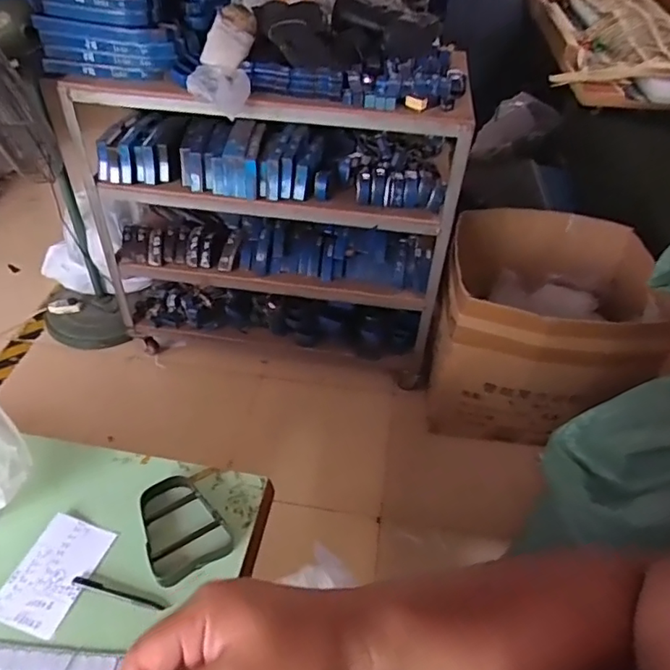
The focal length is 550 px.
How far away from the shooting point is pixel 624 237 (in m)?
1.58

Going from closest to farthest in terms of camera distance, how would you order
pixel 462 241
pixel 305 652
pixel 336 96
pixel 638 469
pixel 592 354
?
1. pixel 305 652
2. pixel 638 469
3. pixel 336 96
4. pixel 592 354
5. pixel 462 241

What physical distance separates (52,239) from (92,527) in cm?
201.6

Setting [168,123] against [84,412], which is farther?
[84,412]

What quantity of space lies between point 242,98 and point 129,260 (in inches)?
29.66

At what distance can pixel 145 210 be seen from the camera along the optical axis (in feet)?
6.51

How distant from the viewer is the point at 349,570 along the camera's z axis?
1.57 metres

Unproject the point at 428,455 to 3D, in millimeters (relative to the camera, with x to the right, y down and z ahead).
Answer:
(291, 374, 1690)

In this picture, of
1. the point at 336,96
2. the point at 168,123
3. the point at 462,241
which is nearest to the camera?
the point at 336,96

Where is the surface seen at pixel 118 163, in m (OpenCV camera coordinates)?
(-0.613, -0.486, 1.541)

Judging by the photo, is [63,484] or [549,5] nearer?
[63,484]

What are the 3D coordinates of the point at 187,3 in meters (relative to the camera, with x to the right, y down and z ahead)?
(-0.369, -0.832, 1.368)

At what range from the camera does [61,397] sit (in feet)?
6.29

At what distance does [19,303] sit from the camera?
2.40 meters

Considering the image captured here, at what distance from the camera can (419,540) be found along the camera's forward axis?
1.53 metres

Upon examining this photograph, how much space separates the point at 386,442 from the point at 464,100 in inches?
41.74

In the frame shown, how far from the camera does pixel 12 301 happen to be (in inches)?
94.10

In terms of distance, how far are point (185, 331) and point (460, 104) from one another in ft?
4.01

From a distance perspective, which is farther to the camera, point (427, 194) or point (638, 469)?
point (427, 194)

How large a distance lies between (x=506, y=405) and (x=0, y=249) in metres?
2.26

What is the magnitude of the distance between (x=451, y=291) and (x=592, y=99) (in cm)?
59.5

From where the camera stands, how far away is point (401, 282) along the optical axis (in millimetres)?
1733

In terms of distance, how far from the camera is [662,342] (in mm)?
1353
